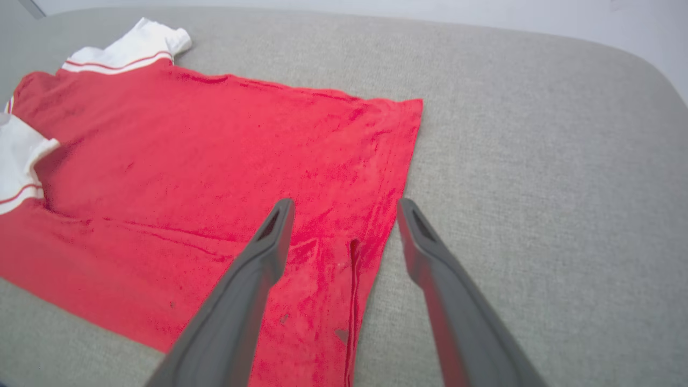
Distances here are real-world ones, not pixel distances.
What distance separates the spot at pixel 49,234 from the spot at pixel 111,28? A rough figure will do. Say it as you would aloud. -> three hundred sixty-two millimetres
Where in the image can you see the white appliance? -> not in the image
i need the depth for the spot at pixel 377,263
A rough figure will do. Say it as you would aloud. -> one hundred seventy-three millimetres
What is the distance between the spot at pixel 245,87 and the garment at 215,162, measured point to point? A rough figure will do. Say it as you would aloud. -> ninety-three millimetres
